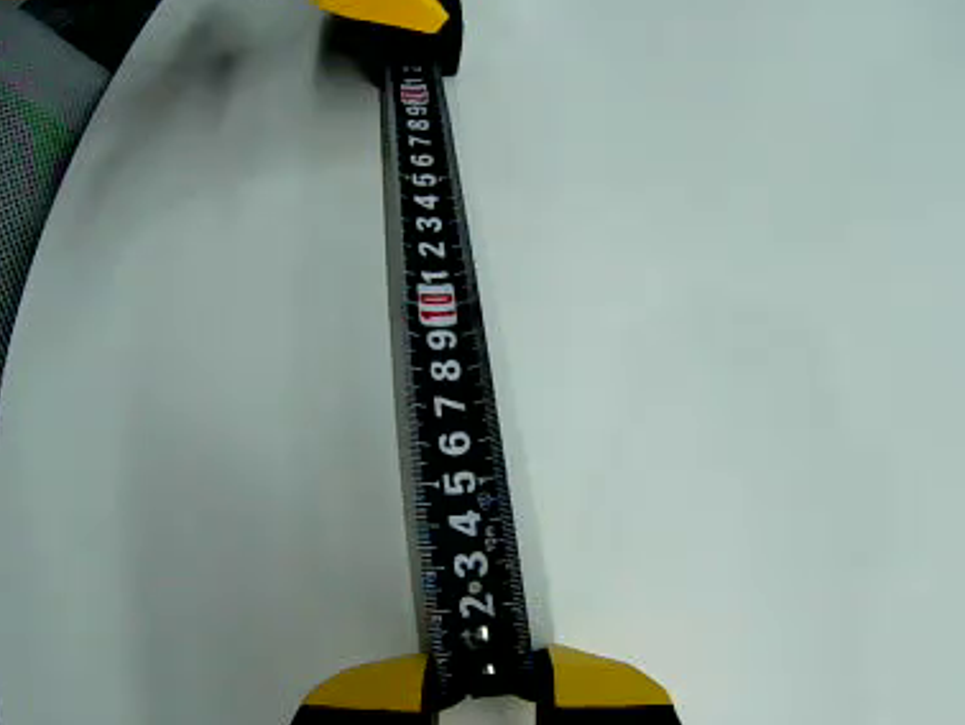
Prompt: Could a parallel gripper set to 0.4in close around the black round plastic tape measure located at (463, 524)?
Response: no

Prompt: Estimate depth: the black round plastic tape measure located at (463, 524). A rough figure will do.
Response: 5in

